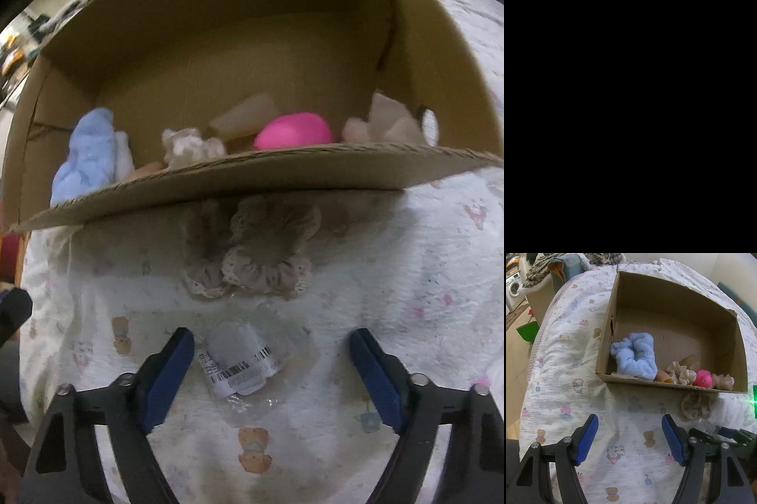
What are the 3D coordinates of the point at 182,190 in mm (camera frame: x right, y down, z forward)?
(-29, -25, 94)

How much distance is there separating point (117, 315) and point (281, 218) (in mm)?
135

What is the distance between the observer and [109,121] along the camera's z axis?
0.148m

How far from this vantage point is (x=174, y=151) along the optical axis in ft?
0.409

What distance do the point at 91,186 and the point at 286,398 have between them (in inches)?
6.93

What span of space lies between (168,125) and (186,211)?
0.262 feet

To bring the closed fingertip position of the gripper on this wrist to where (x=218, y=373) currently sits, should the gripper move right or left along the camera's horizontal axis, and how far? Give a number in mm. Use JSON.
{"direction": "left", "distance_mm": 30}

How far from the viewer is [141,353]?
14.0cm

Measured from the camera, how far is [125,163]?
15.9 cm

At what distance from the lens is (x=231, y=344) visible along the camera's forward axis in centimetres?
11.3

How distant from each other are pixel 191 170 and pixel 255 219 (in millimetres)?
65

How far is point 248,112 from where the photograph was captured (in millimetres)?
132

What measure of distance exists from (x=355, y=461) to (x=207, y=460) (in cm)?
8.2

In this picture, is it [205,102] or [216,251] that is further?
[205,102]

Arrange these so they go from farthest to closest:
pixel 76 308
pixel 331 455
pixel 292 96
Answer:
pixel 76 308 > pixel 292 96 > pixel 331 455

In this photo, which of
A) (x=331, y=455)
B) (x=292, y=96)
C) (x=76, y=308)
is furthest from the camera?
(x=76, y=308)

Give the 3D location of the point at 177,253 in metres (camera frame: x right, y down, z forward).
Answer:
(-0.046, 0.001, 0.145)

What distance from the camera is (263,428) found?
9.9 centimetres

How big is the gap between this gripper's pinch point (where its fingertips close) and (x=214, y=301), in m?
0.038

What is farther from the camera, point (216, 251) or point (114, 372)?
point (114, 372)

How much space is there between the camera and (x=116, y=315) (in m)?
0.153

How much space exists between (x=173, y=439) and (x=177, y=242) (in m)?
0.127

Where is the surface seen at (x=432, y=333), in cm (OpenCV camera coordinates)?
(8.4, 3.7, 8.4)

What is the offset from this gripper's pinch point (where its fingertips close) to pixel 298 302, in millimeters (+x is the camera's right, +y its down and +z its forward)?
(10, -21, -12)

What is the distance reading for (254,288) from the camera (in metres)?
0.117

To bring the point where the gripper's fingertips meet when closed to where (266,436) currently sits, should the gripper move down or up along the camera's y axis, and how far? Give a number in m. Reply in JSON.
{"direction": "down", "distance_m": 0.049}
